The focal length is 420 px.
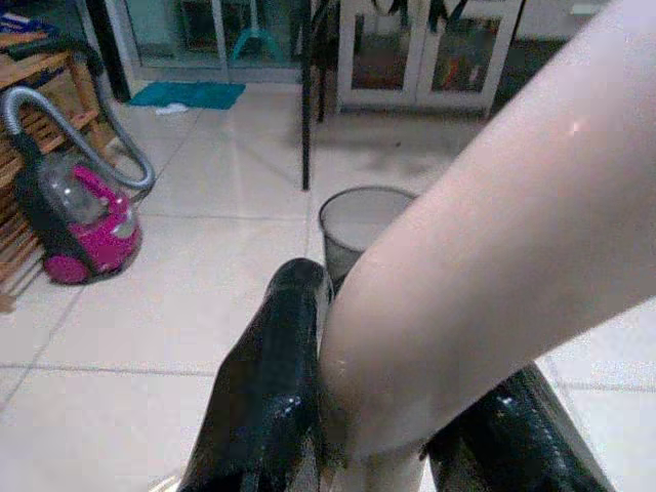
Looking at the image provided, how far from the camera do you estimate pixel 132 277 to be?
1023 mm

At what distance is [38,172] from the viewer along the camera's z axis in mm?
890

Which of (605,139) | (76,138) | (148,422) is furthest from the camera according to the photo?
(76,138)

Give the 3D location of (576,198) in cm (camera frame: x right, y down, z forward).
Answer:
(4.0, -0.7, 6.6)

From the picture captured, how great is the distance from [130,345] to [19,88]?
61.1cm

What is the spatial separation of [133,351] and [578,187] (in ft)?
3.065

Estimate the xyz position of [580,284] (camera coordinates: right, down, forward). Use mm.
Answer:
(43, 7, 71)

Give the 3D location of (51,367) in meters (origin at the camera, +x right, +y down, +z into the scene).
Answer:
(-0.551, 0.251, 0.830)

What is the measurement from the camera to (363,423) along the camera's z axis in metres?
0.064

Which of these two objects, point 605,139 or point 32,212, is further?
point 32,212

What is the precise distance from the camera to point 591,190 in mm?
65

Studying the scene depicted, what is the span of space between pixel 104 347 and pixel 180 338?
156mm

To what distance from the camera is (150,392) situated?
2.585ft

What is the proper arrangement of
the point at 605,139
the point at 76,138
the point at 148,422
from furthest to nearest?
the point at 76,138, the point at 148,422, the point at 605,139

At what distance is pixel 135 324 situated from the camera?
0.907 m

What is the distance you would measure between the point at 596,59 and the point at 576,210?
0.080 ft

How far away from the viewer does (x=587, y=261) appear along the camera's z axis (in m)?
0.069

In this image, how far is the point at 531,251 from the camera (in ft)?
0.233

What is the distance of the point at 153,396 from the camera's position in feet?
2.561

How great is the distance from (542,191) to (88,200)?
104.8cm

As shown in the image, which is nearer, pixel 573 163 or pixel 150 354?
pixel 573 163

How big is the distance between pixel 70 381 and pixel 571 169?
3.136 feet

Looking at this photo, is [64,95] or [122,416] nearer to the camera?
[122,416]
